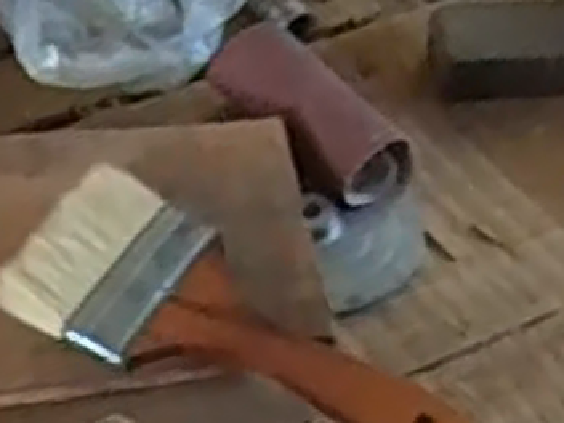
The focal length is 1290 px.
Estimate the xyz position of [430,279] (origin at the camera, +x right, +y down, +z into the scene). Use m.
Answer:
(0.061, 0.029, 0.548)

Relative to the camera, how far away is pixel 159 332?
1.542ft

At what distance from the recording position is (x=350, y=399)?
1.523 ft

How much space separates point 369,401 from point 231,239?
0.311ft

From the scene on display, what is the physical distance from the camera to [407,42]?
649 millimetres

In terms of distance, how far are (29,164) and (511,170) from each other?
0.219m

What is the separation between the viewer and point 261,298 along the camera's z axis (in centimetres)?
49.4

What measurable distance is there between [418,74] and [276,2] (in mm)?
86

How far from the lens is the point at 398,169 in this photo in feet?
1.874

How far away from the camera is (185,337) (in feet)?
1.538

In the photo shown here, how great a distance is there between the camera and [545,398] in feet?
1.676

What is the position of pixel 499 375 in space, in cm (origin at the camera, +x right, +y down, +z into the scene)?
(8.5, 6.5, 51.6)

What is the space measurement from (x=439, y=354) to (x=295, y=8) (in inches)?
8.46

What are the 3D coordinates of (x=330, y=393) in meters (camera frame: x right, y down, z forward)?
(0.018, 0.066, 0.466)

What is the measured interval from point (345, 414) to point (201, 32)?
0.758 ft

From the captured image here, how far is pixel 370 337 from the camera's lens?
529 millimetres

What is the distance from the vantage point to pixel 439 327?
53.2 centimetres
